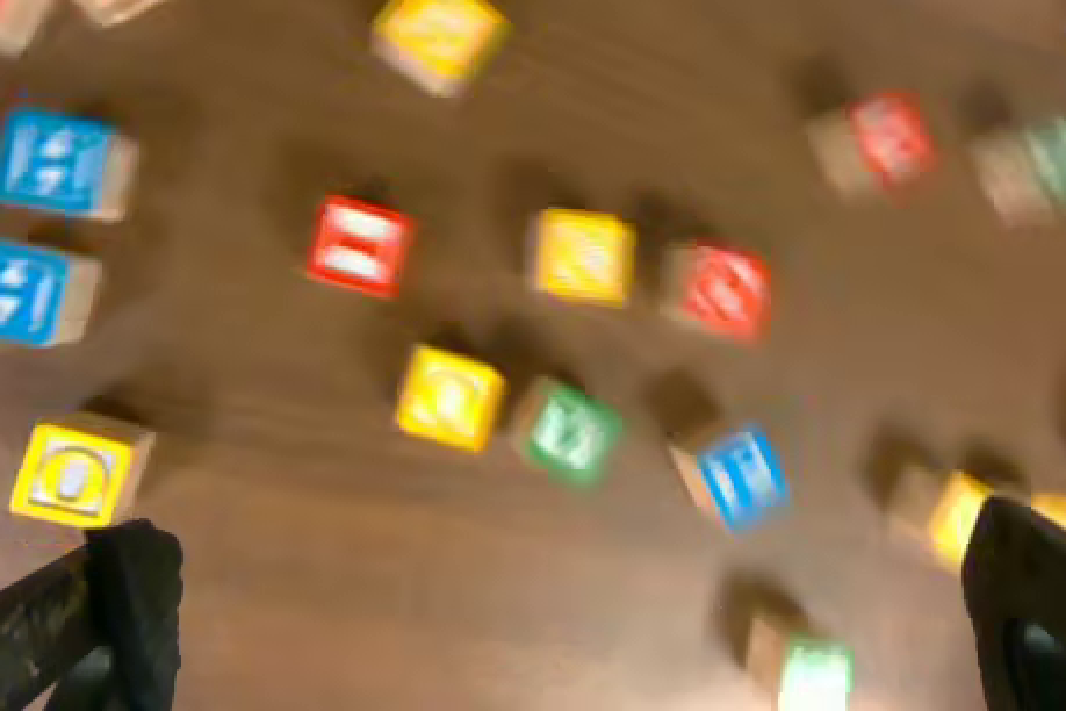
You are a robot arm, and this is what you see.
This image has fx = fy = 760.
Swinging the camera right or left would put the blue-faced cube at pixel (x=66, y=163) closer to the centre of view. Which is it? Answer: Left
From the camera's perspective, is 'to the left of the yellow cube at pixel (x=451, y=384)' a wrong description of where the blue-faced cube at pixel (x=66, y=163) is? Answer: No
